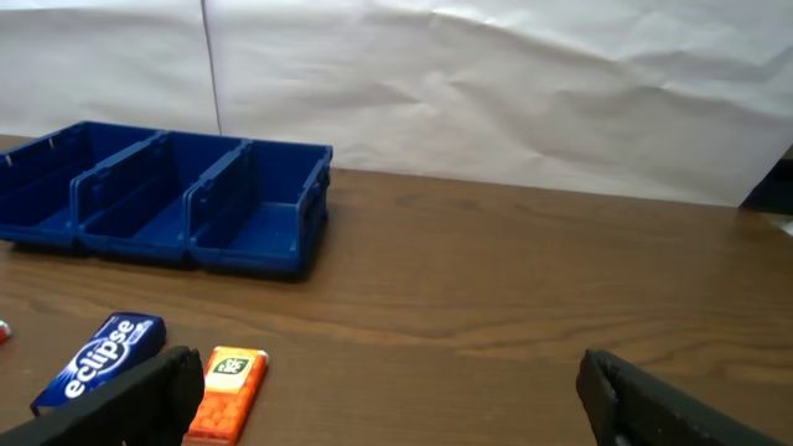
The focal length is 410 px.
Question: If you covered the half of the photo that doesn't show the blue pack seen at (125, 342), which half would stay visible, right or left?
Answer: left

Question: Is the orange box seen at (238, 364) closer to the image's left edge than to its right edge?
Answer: yes

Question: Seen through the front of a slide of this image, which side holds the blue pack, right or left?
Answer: left

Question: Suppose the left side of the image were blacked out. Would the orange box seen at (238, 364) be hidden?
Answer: yes

